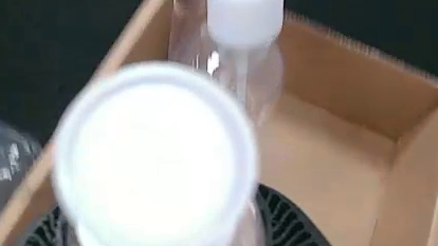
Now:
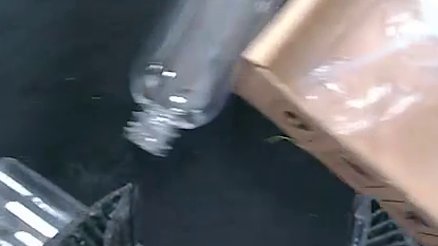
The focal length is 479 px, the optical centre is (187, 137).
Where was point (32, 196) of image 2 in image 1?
out of view
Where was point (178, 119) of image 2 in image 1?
out of view
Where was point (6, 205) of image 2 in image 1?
out of view
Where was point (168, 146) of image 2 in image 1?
out of view
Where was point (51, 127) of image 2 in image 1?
out of view
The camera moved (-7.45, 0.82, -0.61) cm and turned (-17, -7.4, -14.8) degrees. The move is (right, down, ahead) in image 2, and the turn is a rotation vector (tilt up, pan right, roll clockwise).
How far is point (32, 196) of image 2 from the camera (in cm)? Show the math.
Match in image 1: out of view, so can't triangulate
Depth by eye ≈ 20.6 cm
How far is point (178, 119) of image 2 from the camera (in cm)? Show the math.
Match in image 1: out of view, so can't triangulate
Depth by eye ≈ 20.5 cm
